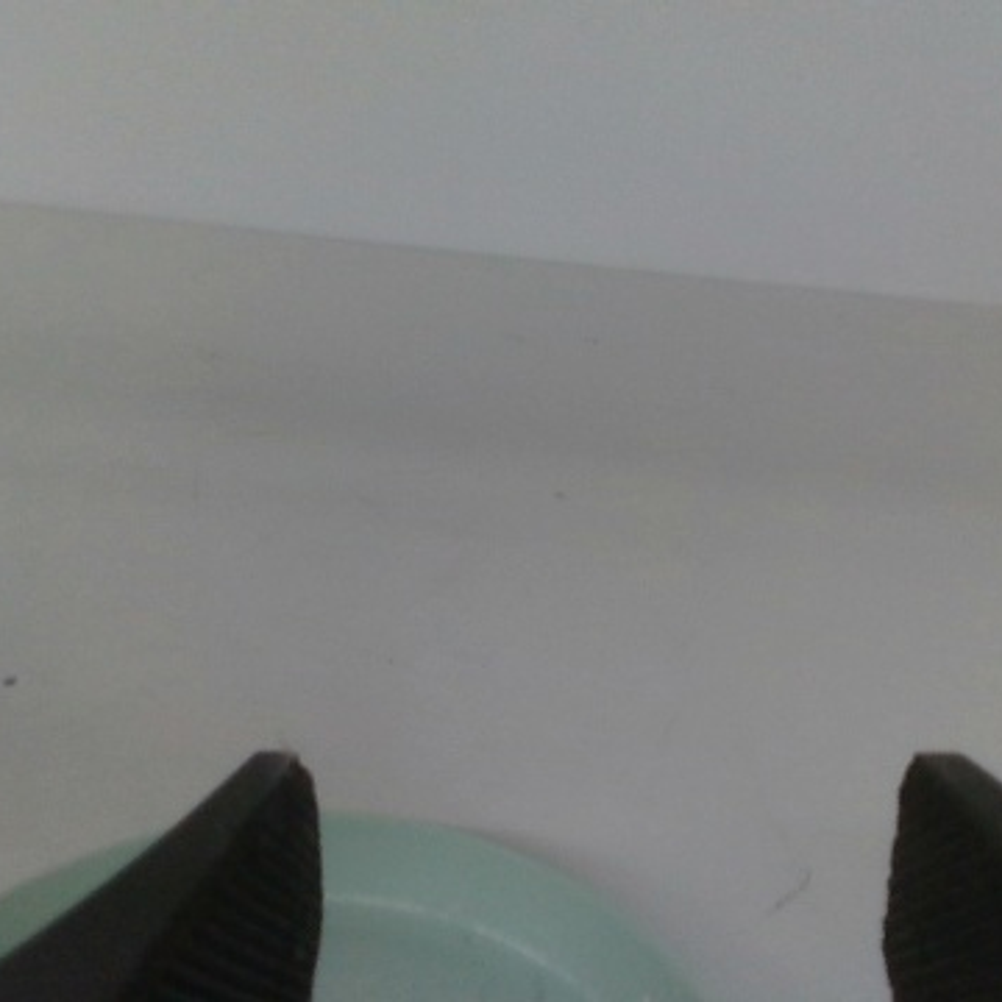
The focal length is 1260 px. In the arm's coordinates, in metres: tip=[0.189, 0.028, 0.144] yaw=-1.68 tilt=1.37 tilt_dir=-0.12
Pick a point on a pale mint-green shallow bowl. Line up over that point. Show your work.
Pale mint-green shallow bowl: at (457, 919)
Going straight down, the gripper lands: below the image
Gap right in the image ≈ -0.019 m
Gap up in the image ≈ 0.105 m
Image right, in the arm's axes = (cos(yaw), sin(yaw)) = (cos(-1.68), sin(-1.68)) = (-0.109, -0.994)
Image up, in the arm's axes = (-sin(yaw), cos(yaw)) = (0.994, -0.109)
Move = gap right × image right + gap up × image up = -0.019 × (-0.109, -0.994) + 0.105 × (0.994, -0.109) = (0.106, 0.007) m
Target = tip + move = (0.189, 0.028) + (0.106, 0.007) = (0.295, 0.035) m
Distance to move = √(0.106² + 0.007²) = 0.106 m
Already lined up (within 0.02 m)? 0.106 ≥ 0.02, so no
